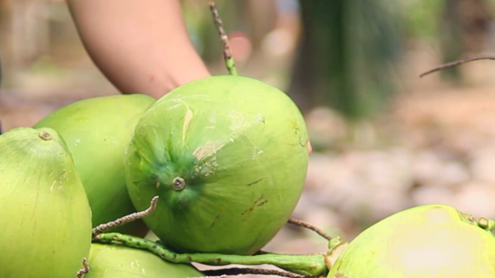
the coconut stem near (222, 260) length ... 23cm
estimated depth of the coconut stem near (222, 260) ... 100cm
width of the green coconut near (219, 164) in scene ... 19cm
